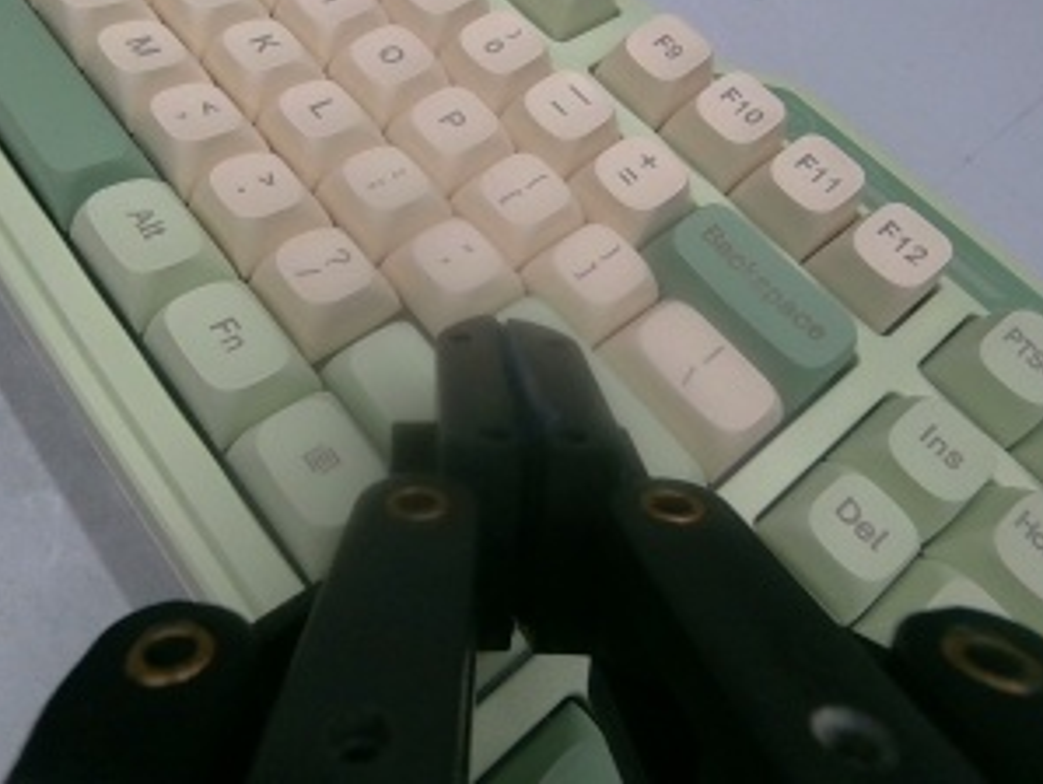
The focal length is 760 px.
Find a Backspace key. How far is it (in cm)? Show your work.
Pixel: (768, 295)
Edges: (679, 222), (831, 382)
Size in the image = √((831 - 679)² + (382 - 222)²) = 221 px
Physical size ≈ 3.6 cm
Depth = focal length · physical size / size in the image = 760 · 3.6 / 221 = 12.4 cm
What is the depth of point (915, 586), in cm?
10.8
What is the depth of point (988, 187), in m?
0.210
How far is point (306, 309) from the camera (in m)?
0.113
